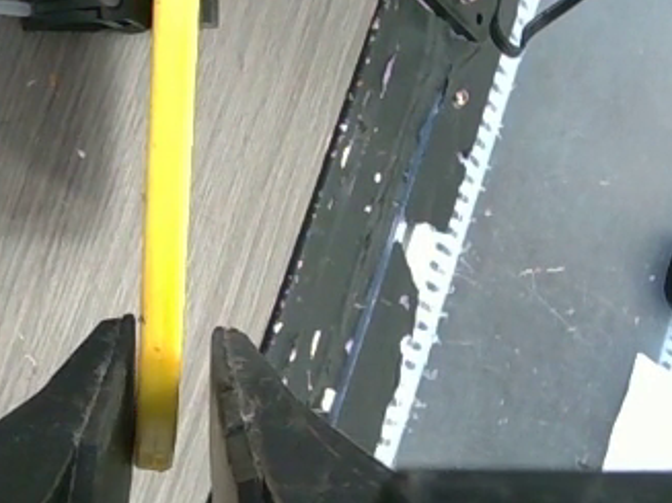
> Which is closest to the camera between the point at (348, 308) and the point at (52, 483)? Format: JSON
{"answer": "point at (52, 483)"}
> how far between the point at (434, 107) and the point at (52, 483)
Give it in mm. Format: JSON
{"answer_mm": 425}
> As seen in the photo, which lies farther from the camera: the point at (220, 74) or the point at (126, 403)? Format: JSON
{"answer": "point at (220, 74)"}
